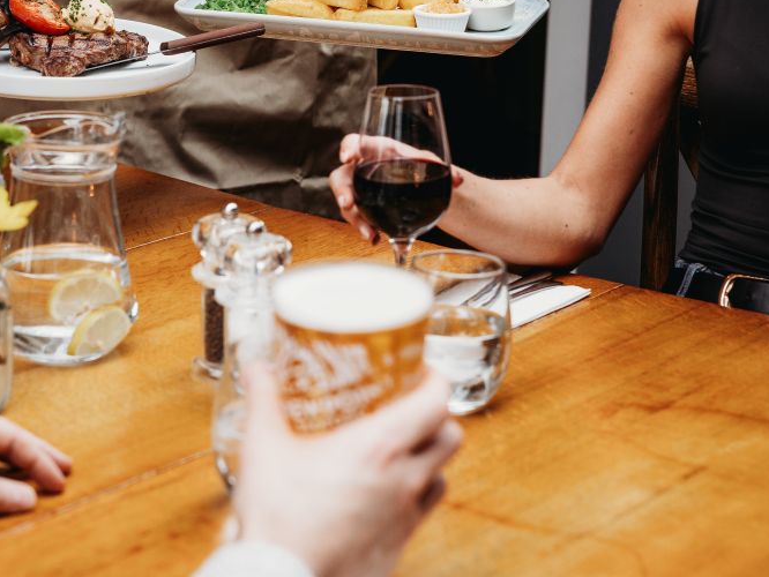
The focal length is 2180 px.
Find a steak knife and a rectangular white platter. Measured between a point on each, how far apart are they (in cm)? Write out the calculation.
Steak knife: at (191, 44), depth ≈ 212.7 cm
Rectangular white platter: at (368, 31), depth ≈ 224.2 cm
Difference in the image plane ≈ 18.5 cm
Depth difference = 224.2 - 212.7 = 11.5 cm
Distance = √(difference in the image plane² + depth difference²) = √(18.5² + 11.5²) = 21.8 cm
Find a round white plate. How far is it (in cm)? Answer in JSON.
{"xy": [36, 87], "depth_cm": 202.2}
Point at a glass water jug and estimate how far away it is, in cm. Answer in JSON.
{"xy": [67, 241], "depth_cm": 172.8}
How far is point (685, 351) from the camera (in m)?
1.73
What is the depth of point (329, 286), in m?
1.35
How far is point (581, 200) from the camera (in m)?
2.06
